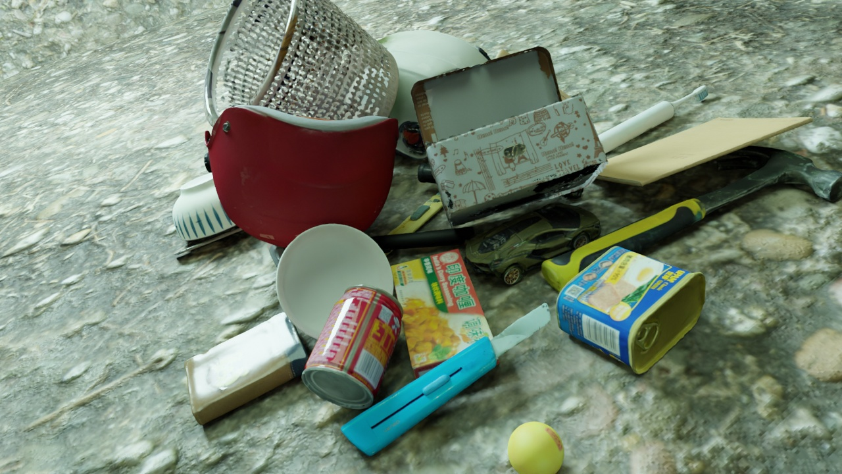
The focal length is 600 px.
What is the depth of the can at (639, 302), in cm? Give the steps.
Endpoints: (580, 271), (687, 333)
True size ≈ 10.8 cm
Apparent size = √((687 - 580)² + (333 - 271)²) = 124 px
Depth = focal length · true size / apparent size = 600 · 10.8 / 124 = 52.3 cm
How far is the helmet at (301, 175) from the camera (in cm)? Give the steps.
Endpoints: (209, 170), (393, 170)
True size ≈ 21.0 cm
Apparent size = 393 - 209 = 184 px
Depth = focal length · true size / apparent size = 600 · 21.0 / 184 = 68.5 cm
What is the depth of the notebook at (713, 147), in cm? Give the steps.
Endpoints: (599, 178), (810, 119)
True size ≈ 25.8 cm
Apparent size = √((810 - 599)² + (178 - 119)²) = 219 px
Depth = focal length · true size / apparent size = 600 · 25.8 / 219 = 70.7 cm
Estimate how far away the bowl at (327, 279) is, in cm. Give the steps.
Endpoints: (279, 304), (378, 245)
True size ≈ 11.8 cm
Apparent size = √((378 - 279)² + (304 - 245)²) = 115 px
Depth = focal length · true size / apparent size = 600 · 11.8 / 115 = 61.6 cm
